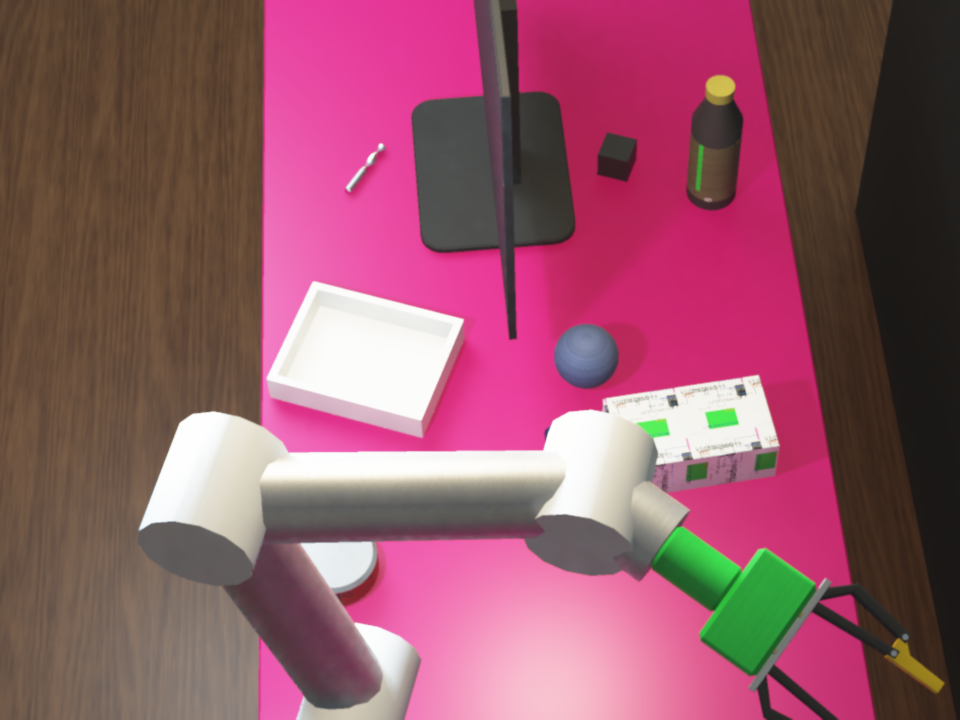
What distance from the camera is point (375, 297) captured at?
7.379ft

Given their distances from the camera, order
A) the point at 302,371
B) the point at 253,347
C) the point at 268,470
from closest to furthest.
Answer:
the point at 268,470 → the point at 302,371 → the point at 253,347

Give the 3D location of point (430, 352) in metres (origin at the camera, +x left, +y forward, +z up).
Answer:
(0.052, 2.243, 0.008)

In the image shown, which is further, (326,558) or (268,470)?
(326,558)

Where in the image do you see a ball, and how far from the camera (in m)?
[586,356], 2.163 m

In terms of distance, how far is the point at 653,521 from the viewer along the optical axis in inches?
63.99

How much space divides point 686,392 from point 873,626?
80.6cm

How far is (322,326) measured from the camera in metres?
2.267

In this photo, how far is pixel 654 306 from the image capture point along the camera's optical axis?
2.273 metres

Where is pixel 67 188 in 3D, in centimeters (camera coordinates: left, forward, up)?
(63.4, 329.1, 26.4)

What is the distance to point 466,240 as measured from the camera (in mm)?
2320

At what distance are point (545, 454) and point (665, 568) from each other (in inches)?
4.98

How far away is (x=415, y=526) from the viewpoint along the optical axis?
160.2 centimetres

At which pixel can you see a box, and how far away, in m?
(705, 432), 2.110 m

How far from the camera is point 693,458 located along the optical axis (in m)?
2.094

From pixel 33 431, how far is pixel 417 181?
3.010 feet

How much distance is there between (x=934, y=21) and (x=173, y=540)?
1431 millimetres

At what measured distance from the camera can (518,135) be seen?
229.8cm

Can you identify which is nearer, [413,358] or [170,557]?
[170,557]
